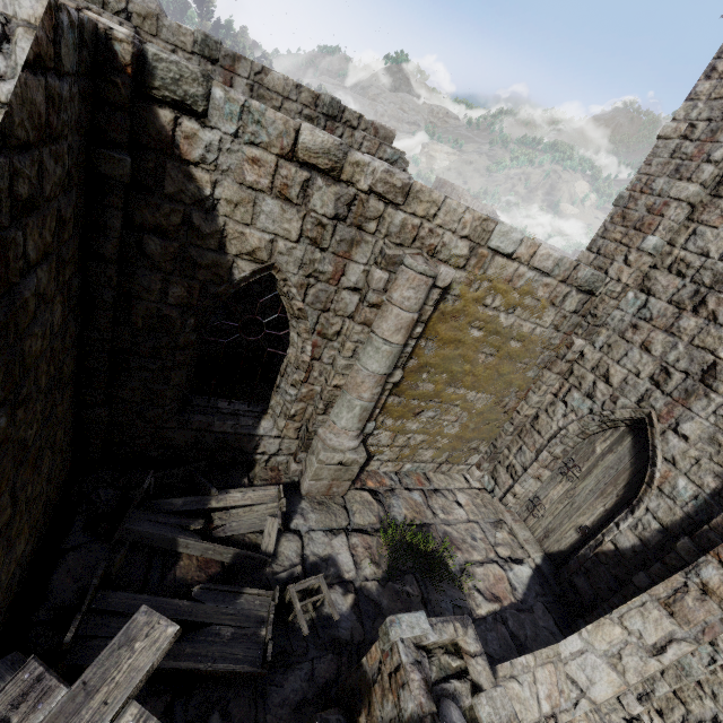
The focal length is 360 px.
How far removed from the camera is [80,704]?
299 cm

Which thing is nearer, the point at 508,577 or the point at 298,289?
the point at 298,289

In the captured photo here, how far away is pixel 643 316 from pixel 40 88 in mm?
9344

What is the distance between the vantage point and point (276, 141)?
445 cm

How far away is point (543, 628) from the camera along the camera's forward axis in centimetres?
695

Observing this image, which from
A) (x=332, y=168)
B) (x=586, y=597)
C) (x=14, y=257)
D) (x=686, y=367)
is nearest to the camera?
(x=14, y=257)

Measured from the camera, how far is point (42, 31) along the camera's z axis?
8.05 feet

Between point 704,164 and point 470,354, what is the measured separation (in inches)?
208

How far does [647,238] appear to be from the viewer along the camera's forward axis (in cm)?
712

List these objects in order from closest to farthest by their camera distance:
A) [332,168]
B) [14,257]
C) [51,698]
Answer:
[14,257] < [51,698] < [332,168]

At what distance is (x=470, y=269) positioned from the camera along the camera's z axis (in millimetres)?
6367

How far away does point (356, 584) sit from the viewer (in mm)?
6195

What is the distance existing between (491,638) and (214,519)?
5271 mm

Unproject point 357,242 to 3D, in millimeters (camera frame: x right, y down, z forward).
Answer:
(-60, -1804, 5473)

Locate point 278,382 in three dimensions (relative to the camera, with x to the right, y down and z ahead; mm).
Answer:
(-1572, 396, 6844)

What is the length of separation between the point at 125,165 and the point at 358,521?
22.4ft

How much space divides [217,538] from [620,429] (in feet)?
26.5

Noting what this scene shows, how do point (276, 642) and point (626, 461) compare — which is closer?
point (276, 642)

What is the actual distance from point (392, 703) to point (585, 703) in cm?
381

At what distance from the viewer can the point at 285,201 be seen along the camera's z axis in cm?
486

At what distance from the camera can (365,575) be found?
21.0 feet

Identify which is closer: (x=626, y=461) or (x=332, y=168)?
(x=332, y=168)

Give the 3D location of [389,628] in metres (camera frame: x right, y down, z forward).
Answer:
(0.29, 2.77, 3.75)
